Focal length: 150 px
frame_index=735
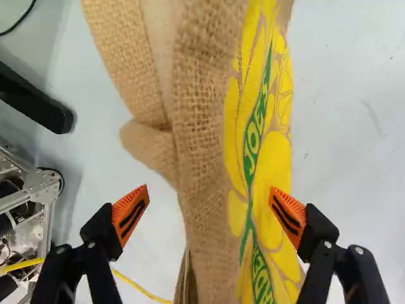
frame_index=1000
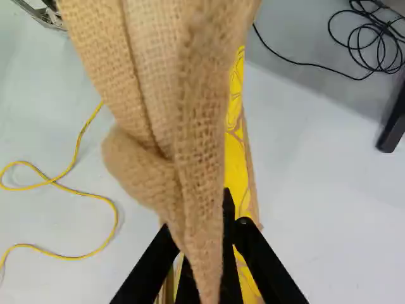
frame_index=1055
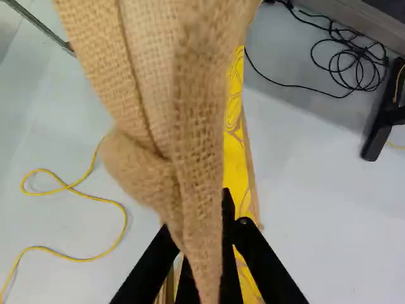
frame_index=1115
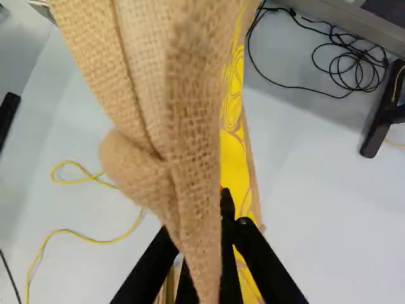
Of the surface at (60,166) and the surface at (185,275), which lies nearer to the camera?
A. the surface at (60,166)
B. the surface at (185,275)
B. the surface at (185,275)
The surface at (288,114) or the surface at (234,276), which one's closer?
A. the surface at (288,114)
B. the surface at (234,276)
B. the surface at (234,276)
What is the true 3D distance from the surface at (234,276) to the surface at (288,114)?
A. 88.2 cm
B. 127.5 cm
A. 88.2 cm
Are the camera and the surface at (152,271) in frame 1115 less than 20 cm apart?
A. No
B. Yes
B. Yes
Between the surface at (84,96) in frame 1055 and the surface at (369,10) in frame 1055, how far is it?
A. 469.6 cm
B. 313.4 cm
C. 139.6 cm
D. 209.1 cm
C. 139.6 cm
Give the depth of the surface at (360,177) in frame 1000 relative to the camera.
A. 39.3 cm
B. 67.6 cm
B. 67.6 cm
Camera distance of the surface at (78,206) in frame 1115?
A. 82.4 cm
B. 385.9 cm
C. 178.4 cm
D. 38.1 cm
A. 82.4 cm
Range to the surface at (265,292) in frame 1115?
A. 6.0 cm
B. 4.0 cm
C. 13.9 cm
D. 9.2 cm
D. 9.2 cm
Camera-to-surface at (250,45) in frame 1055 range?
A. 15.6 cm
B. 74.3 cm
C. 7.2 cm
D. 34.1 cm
B. 74.3 cm
